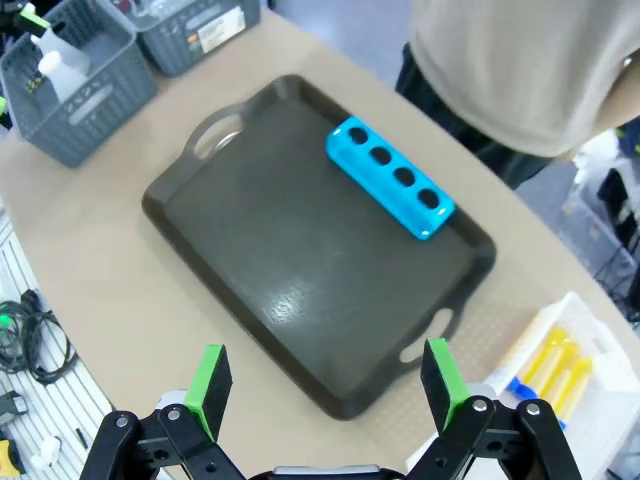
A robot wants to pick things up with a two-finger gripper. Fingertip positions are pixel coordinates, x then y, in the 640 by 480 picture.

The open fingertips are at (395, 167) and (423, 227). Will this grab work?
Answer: No

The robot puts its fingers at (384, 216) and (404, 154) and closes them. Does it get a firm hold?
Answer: Yes

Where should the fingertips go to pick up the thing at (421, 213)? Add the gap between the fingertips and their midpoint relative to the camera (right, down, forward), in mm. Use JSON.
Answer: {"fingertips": [[385, 217], [431, 176]], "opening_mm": 83, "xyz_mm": [107, -60, 432]}

